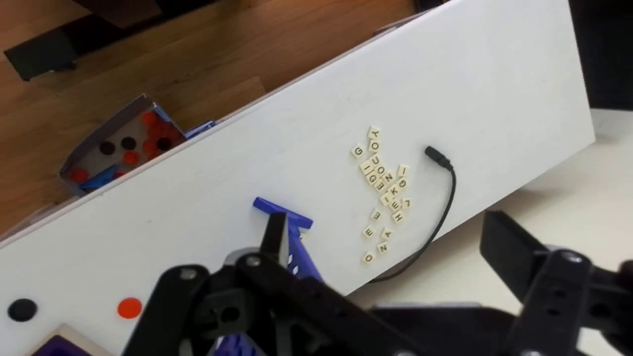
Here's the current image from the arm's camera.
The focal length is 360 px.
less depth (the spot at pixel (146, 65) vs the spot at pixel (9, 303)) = The spot at pixel (9, 303)
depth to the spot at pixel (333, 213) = 0.594 m
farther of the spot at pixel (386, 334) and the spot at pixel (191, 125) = The spot at pixel (191, 125)
